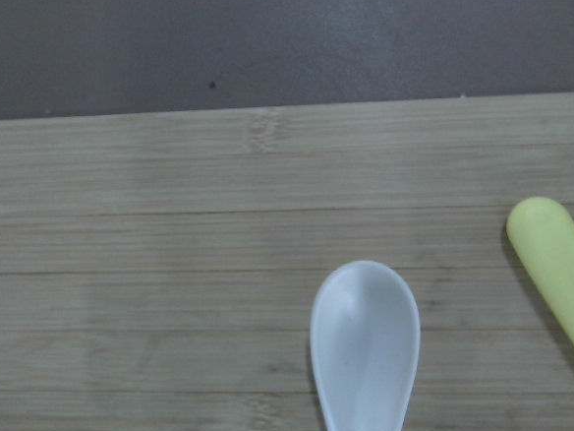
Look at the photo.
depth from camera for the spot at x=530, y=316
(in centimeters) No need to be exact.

16 centimeters from the camera.

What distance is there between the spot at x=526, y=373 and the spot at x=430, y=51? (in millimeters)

It comes to 131 millimeters.

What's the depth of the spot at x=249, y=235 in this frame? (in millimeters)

Somewhere near 176 millimeters.

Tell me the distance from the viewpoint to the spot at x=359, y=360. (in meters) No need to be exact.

Roughly 0.16 meters.

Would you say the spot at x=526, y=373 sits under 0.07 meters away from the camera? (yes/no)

no

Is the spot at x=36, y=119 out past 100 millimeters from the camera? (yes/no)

yes

